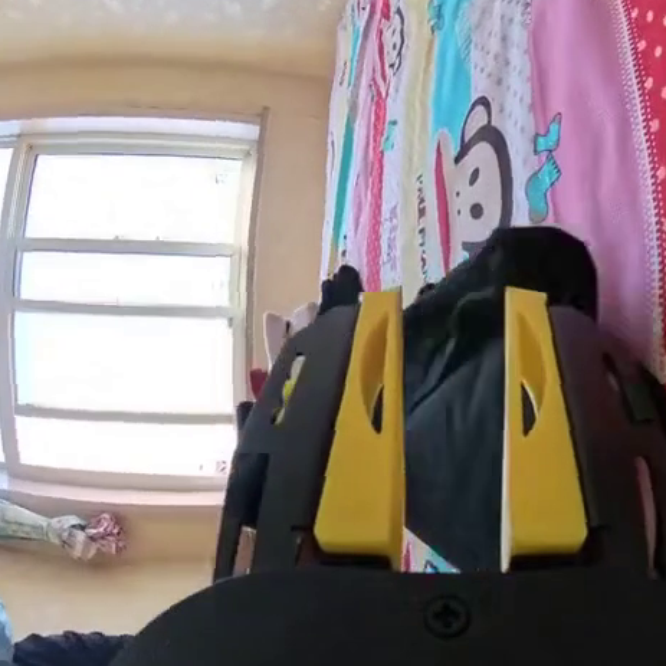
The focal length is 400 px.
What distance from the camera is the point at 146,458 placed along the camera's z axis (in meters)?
1.850

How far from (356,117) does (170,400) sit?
1.499 meters

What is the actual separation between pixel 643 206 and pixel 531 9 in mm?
235

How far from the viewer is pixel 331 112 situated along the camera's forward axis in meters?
1.246

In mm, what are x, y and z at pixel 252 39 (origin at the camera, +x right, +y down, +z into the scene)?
(-397, -1151, 1386)

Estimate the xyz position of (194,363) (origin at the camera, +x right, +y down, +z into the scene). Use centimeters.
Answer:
(-64.8, 14.2, 187.5)

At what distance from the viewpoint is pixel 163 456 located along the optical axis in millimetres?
1860

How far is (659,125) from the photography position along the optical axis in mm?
148

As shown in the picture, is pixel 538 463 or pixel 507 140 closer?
pixel 538 463

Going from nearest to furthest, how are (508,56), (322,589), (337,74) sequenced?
(322,589) < (508,56) < (337,74)

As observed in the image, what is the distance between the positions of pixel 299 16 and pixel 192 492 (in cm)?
204.0

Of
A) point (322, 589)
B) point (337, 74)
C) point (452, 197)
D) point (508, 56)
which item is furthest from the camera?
point (337, 74)

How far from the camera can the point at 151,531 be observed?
1.748 metres

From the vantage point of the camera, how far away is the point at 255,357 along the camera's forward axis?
1737 mm

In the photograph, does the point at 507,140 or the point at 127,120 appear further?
the point at 127,120

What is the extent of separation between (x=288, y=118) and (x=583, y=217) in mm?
1698

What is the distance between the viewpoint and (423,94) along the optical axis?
0.492 m

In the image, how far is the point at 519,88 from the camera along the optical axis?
0.281 meters

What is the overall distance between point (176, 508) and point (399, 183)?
1.738m

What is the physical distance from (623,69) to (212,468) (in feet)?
6.720

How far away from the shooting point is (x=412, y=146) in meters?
0.529

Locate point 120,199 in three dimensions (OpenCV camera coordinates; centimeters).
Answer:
(-103.9, -59.5, 177.0)

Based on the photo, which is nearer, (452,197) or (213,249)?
(452,197)
